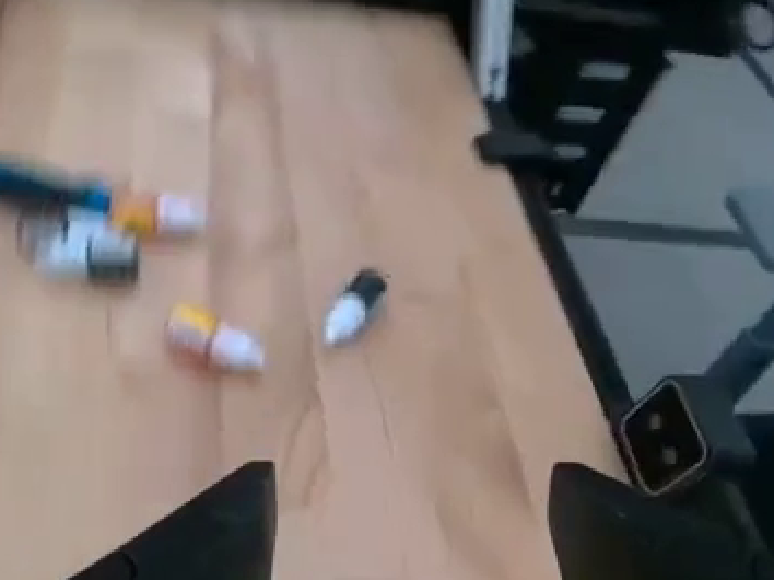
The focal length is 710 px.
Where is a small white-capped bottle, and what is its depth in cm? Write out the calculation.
Location: (204, 338)
Edges: (168, 319), (262, 361)
Span in pixels = sqrt((262 - 168)^2 + (361 - 319)^2) = 103 px
Physical span ≈ 4.7 cm
Depth = focal length * physical span / span in pixels = 710 * 4.7 / 103 = 32.4 cm
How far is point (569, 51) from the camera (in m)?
0.631
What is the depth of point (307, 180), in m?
0.434
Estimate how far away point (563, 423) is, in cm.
36.3
